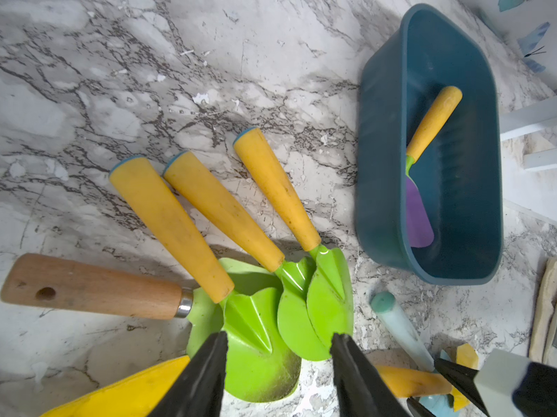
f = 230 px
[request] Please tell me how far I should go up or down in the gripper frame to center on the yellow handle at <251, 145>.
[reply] Up by 0.051 m.
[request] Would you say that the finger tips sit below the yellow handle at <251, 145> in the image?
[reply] Yes.
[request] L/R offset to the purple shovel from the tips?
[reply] Right by 0.161 m.
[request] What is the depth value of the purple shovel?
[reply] 0.265 m.
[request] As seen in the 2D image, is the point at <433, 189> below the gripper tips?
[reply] No.
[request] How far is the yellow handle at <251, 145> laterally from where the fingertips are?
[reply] Left by 0.020 m.
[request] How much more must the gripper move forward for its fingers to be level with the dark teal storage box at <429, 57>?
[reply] 0.254 m.
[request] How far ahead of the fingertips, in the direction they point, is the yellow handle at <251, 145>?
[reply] 0.116 m.
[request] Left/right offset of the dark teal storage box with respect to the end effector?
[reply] Right by 0.175 m.
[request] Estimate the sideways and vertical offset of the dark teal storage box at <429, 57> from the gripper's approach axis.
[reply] Right by 0.175 m and up by 0.117 m.
